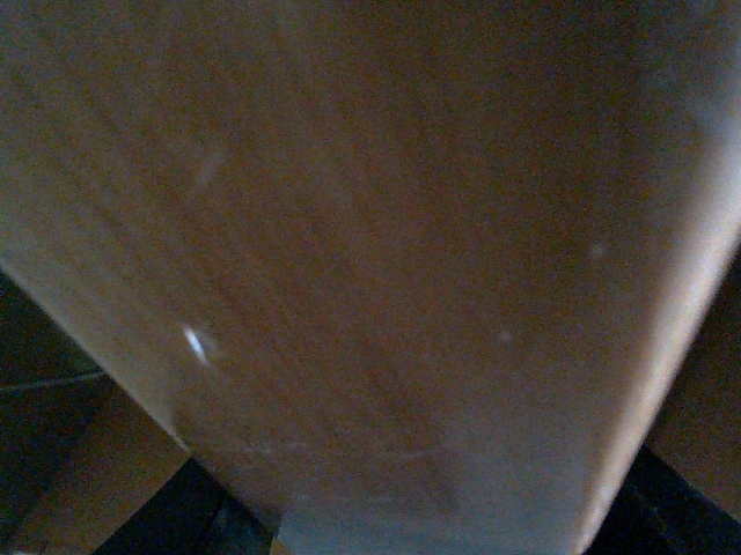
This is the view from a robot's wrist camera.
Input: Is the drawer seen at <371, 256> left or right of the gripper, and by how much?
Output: 9 mm to the left
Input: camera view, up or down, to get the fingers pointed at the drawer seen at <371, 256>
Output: up
